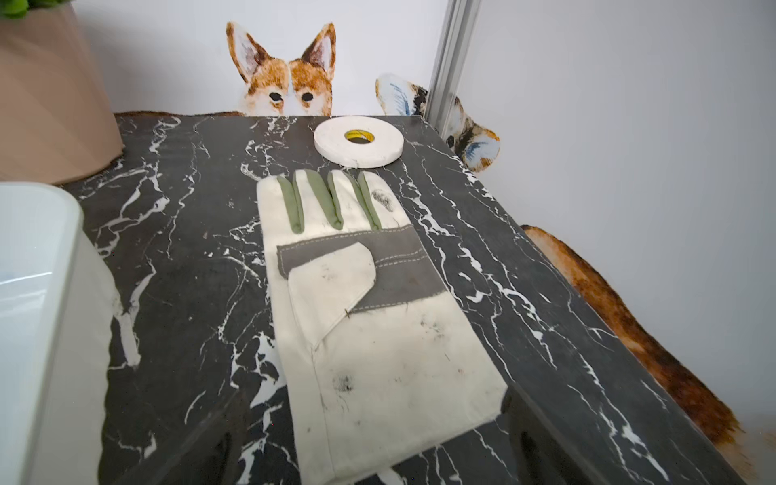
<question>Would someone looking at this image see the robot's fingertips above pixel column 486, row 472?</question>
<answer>yes</answer>
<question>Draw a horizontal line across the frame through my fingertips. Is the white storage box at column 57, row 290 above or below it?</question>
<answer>above</answer>
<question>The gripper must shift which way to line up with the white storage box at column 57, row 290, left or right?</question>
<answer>left</answer>
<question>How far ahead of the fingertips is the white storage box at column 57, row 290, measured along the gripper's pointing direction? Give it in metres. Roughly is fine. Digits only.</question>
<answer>0.03</answer>
